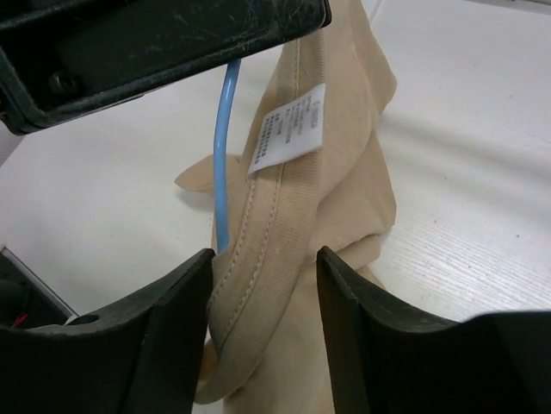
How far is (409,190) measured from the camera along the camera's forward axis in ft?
1.423

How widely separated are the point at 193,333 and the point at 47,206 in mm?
609

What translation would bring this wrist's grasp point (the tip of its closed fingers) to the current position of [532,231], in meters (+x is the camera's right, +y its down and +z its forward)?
(0.294, 0.006, 0.232)

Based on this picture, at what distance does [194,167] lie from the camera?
20.24 inches

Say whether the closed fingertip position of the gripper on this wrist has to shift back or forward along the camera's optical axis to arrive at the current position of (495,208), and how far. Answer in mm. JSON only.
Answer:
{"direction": "forward", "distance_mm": 251}

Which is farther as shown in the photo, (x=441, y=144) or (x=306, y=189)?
(x=441, y=144)

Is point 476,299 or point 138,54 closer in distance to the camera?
point 138,54

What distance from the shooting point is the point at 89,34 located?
3.58 inches

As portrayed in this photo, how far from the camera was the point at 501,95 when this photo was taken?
1.466ft

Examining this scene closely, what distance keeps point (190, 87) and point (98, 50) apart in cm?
54.4

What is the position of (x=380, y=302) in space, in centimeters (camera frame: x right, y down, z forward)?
(2.6, 2.3, 8.5)

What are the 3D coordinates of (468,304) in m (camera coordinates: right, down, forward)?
(0.211, 0.105, 0.371)

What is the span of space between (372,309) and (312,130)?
0.062 m

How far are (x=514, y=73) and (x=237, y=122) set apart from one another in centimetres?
39.6

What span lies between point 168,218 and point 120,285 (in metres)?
0.117

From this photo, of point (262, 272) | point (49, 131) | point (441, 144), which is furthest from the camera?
point (49, 131)

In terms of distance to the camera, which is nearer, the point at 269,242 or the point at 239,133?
the point at 269,242

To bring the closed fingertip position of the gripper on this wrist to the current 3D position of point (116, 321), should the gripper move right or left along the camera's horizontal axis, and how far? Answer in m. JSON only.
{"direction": "left", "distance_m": 0.029}

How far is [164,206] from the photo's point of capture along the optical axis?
1.708 feet

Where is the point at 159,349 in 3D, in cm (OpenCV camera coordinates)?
(-2.7, 3.2, 7.8)

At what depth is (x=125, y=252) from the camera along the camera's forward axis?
20.10 inches

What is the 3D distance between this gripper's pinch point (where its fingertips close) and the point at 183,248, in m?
0.363

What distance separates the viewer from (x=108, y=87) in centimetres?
9.4

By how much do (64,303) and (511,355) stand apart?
1.963ft

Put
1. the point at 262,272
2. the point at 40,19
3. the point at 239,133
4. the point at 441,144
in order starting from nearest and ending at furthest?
the point at 40,19 < the point at 262,272 < the point at 441,144 < the point at 239,133

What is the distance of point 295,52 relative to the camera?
14.1cm

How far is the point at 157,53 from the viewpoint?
0.300 feet
